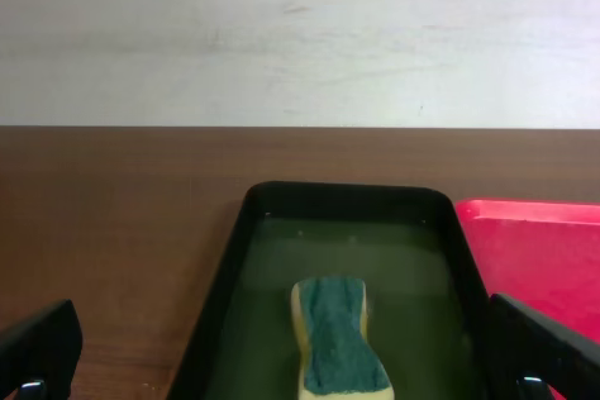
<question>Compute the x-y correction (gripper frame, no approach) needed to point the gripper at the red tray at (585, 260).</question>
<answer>Right by 260 mm; down by 150 mm</answer>
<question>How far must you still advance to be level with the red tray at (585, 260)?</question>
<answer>213 mm</answer>
